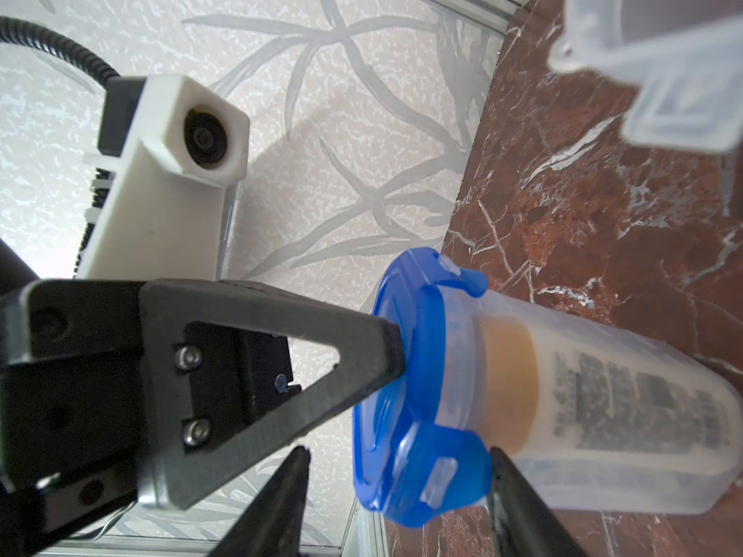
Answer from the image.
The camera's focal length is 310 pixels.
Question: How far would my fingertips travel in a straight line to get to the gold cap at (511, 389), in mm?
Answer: The distance separating the gold cap at (511, 389) from the fingertips is 40 millimetres.

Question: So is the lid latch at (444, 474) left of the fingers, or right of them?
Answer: To line up with the lid latch at (444, 474), the gripper must shift right.

